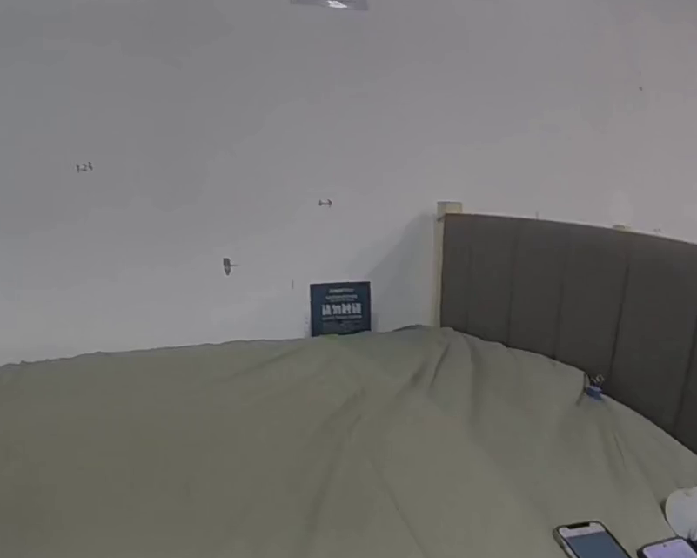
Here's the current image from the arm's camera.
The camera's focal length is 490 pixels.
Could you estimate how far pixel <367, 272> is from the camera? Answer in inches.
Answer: 56 in
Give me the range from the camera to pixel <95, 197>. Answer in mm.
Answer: 1133 mm
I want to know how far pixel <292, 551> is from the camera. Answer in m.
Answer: 0.42 m
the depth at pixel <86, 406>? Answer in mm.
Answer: 728 mm
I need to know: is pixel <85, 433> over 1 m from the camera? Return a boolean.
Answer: False
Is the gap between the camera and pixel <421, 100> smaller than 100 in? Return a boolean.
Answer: True
